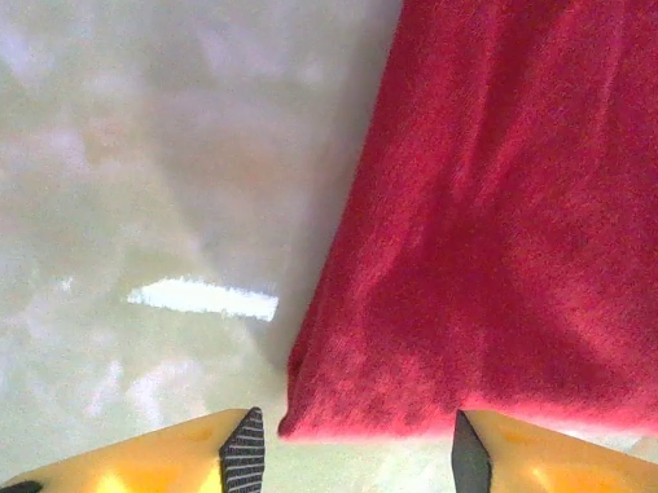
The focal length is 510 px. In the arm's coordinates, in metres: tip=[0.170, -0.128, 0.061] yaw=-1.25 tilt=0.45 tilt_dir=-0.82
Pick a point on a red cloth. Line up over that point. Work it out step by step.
Red cloth: at (548, 256)
Spot straight below the gripper: (284, 299)
Offset right in the picture: about 0.080 m
Offset up in the picture: about 0.005 m
Picture right, in the arm's axes = (cos(yaw), sin(yaw)) = (cos(-1.25), sin(-1.25)) = (0.315, -0.949)
Picture up, in the arm's axes = (-sin(yaw), cos(yaw)) = (0.949, 0.315)
Move = offset right * picture right + offset up * picture up = 0.080 * (0.315, -0.949) + 0.005 * (0.949, 0.315) = (0.030, -0.074) m
New position = tip + move = (0.170, -0.128) + (0.030, -0.074) = (0.200, -0.202) m
Length of the move = sqrt(0.030^2 + (-0.074)^2) = 0.080 m
Lined up before moving (within 0.02 m)? 0.080 >= 0.02, so no
